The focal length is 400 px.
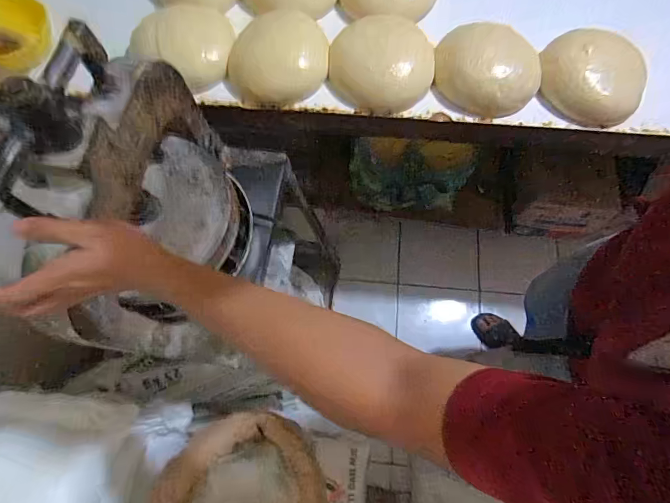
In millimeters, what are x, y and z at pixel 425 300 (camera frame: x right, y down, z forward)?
(344, 186, 1519)

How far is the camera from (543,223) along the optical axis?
1255 millimetres

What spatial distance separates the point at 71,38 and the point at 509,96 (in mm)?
704

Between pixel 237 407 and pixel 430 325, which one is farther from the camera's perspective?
pixel 430 325

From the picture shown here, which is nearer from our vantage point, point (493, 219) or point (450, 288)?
point (493, 219)

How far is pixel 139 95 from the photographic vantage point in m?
0.544

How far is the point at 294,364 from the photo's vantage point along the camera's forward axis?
1.116 feet

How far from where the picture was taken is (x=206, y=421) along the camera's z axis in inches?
39.45

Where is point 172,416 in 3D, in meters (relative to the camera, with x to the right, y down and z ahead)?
(-0.355, 0.359, 0.870)

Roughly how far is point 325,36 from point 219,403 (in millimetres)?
923

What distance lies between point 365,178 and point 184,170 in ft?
2.171

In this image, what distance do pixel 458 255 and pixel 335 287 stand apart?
481 mm

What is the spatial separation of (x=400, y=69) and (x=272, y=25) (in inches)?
11.02

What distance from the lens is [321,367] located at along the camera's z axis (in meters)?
0.338

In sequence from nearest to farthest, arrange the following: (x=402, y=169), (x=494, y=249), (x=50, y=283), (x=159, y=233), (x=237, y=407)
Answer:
1. (x=50, y=283)
2. (x=159, y=233)
3. (x=237, y=407)
4. (x=402, y=169)
5. (x=494, y=249)

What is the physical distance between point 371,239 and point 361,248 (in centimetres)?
5.1

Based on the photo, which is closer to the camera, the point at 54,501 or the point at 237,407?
the point at 54,501

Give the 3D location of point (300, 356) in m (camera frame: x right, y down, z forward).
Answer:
(-0.030, 0.091, 0.344)

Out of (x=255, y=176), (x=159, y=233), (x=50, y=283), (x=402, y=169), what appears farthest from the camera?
(x=402, y=169)

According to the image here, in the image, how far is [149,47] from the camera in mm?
844

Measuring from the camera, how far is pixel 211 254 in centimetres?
68.0

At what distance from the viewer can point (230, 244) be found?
68.9cm

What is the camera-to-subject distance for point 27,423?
64.1 cm
